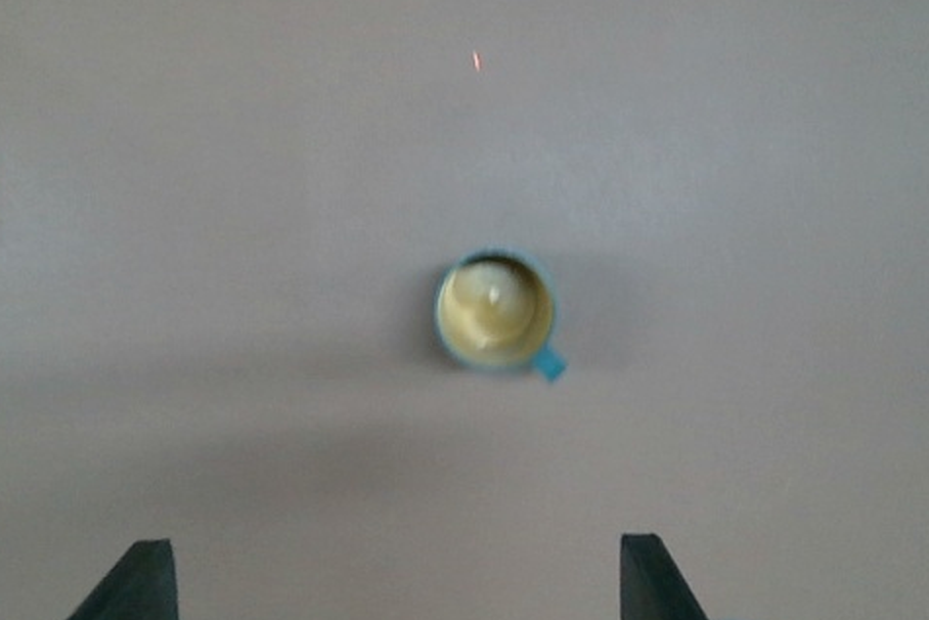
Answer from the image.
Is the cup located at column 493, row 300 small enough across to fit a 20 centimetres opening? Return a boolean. True
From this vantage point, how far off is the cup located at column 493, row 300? Roughly 59 centimetres.
